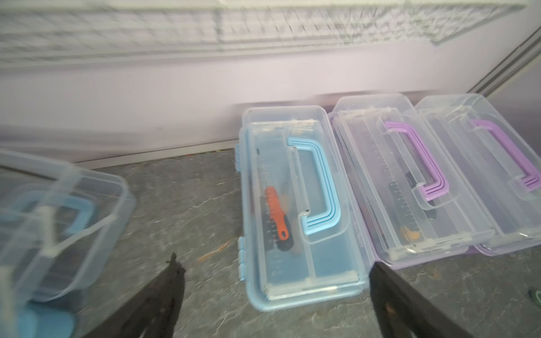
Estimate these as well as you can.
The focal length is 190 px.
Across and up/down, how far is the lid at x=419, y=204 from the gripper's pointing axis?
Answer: 20.2 centimeters to the right and 7.2 centimeters down
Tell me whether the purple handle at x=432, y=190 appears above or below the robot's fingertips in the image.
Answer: above
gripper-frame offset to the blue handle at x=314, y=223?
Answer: 5.2 centimeters to the right, 7.2 centimeters down and 11.3 centimeters forward
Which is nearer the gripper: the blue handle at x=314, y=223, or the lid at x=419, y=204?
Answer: the blue handle
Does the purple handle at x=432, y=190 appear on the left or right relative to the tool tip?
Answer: right
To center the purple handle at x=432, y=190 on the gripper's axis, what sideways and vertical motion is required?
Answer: 22.7 centimeters to the right and 6.0 centimeters down
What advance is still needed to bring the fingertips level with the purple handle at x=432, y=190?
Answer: ~16.1 centimeters
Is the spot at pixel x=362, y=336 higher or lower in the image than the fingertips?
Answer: lower
